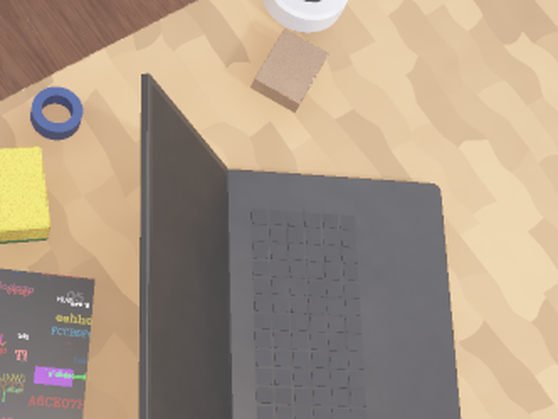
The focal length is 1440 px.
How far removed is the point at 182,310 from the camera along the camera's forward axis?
4.267 ft

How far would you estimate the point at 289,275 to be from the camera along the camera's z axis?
1.47m

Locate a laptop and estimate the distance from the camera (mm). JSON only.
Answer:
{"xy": [293, 334], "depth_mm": 1443}

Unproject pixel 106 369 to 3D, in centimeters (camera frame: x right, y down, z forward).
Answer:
(-16.7, 15.4, 139.7)

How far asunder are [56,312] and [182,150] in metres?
0.20

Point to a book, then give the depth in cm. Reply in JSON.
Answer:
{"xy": [12, 374], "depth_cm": 136.2}

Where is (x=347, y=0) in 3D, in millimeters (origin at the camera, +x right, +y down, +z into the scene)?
(76, -232, 1598)

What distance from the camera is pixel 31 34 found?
2.51m

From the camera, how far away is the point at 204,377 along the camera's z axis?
1.33 meters

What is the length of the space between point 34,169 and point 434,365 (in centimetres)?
44.8

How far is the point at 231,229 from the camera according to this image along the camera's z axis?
4.837 ft

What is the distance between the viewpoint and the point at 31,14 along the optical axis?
2526mm

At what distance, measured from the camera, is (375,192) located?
60.28 inches

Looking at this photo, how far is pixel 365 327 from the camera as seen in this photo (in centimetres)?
146.6
